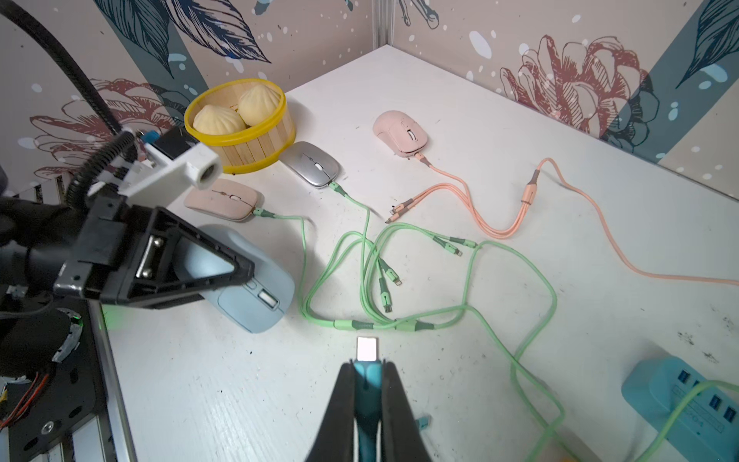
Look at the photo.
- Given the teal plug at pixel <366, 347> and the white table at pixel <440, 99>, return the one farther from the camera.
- My answer is the white table.
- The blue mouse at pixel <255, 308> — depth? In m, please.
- I'd estimate 0.219 metres.
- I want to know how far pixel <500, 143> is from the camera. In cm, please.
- 44.0 centimetres.
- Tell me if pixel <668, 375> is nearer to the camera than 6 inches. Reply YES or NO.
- NO.
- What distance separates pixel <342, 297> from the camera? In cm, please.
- It's roughly 30.4 centimetres from the lens.
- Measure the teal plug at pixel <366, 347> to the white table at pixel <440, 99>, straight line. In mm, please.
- 532 millimetres or so.
